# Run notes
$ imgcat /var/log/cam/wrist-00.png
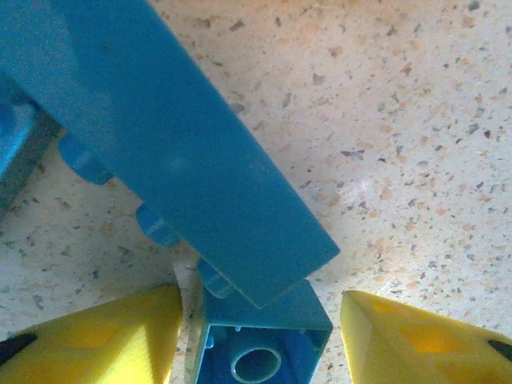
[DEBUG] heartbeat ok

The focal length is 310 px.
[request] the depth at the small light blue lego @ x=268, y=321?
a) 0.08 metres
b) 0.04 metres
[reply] a
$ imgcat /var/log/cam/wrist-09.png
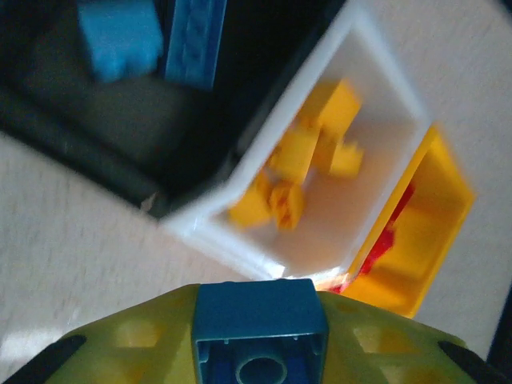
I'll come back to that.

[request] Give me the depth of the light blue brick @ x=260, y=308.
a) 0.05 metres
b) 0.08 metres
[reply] b
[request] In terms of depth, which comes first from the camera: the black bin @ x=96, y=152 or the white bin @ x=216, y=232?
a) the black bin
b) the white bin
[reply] a
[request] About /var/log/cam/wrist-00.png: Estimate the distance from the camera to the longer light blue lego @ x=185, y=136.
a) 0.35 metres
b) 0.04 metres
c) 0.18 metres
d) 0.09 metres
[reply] b
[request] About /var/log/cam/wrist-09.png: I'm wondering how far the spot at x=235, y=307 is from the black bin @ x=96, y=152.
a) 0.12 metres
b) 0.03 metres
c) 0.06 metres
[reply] a
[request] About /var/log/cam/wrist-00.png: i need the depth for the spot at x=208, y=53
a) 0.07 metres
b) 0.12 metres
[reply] a
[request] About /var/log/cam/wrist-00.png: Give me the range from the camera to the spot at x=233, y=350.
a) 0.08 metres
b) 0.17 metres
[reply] a
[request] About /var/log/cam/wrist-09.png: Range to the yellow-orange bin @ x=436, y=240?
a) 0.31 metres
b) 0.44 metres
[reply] a
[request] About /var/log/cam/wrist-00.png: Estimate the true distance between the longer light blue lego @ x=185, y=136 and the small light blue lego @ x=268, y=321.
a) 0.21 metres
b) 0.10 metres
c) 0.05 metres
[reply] c
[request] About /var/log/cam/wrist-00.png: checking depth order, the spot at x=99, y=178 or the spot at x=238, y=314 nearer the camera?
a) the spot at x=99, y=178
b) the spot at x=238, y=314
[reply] a
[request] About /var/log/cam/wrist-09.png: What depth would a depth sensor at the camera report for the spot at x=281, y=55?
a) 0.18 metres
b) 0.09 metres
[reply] a
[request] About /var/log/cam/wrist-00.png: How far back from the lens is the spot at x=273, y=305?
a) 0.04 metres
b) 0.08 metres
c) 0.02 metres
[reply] b
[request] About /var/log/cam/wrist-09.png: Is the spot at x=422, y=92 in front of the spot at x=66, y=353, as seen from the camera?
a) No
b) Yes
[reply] a
